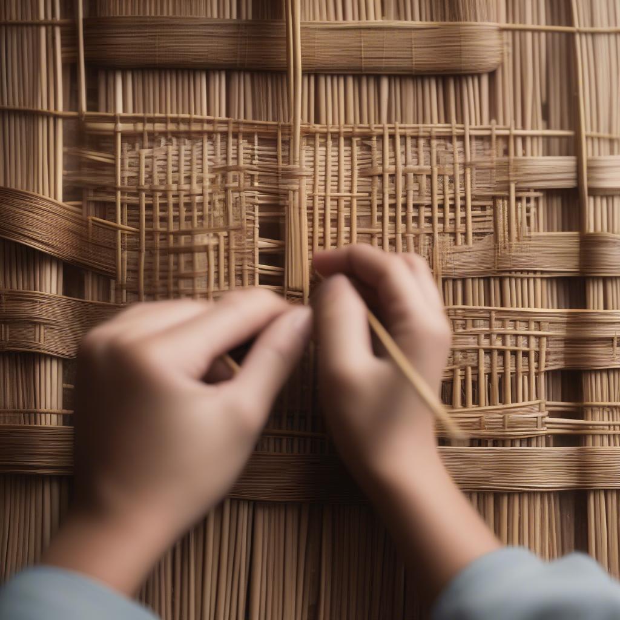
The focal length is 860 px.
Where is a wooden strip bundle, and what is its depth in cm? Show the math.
Pixel: (313, 45)
Edge pixels: (87, 42), (499, 51)
Apparent span = sqrt((499 - 87)^2 + (51 - 42)^2) = 412 px
Physical span: about 25.0 cm
Depth = focal length * physical span / apparent span = 860 * 25.0 / 412 = 52.2 cm
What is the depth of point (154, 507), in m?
0.426
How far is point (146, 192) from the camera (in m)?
0.519
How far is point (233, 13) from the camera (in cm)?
52.7
